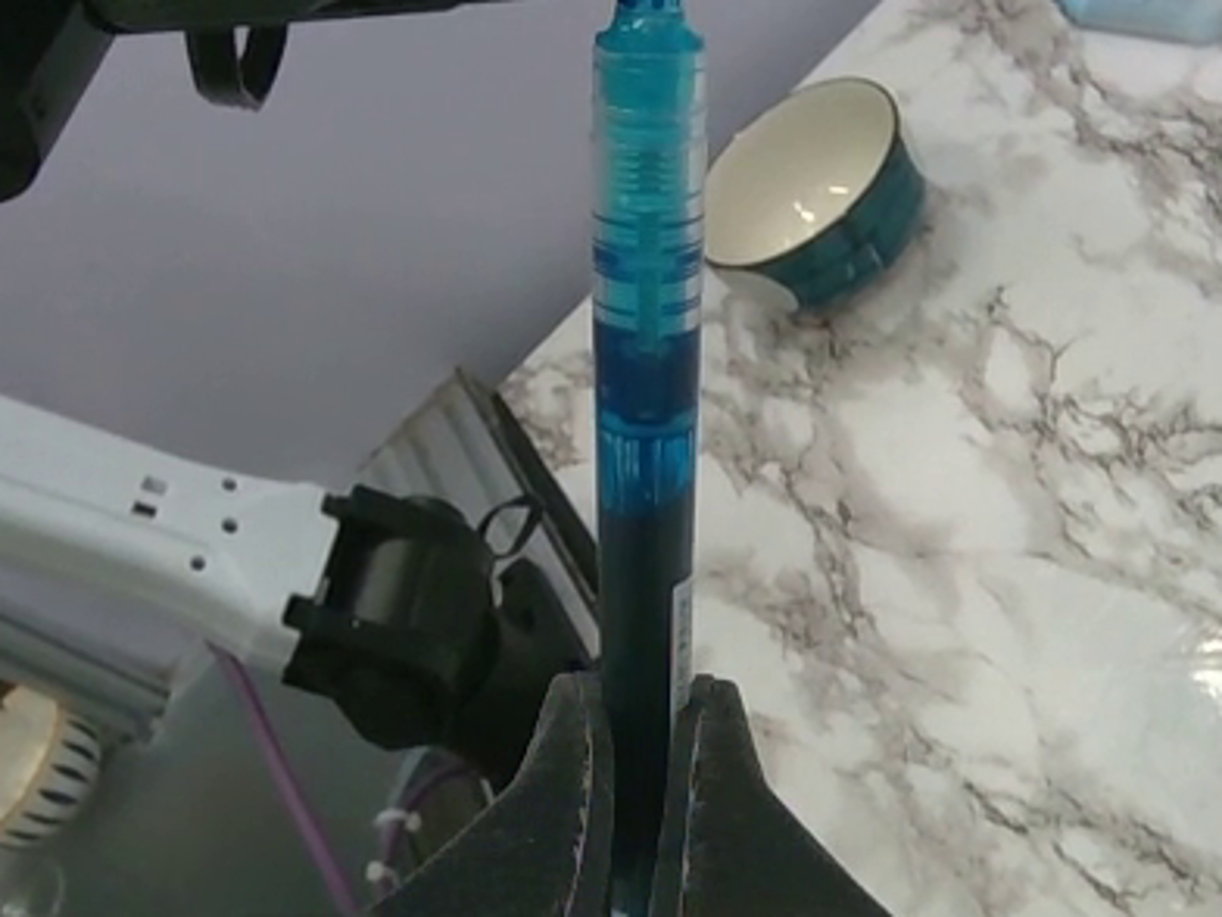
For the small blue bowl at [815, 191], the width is 101 millimetres.
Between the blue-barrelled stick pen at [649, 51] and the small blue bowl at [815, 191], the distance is 526 millimetres.
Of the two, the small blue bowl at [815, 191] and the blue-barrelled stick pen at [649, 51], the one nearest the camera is the blue-barrelled stick pen.
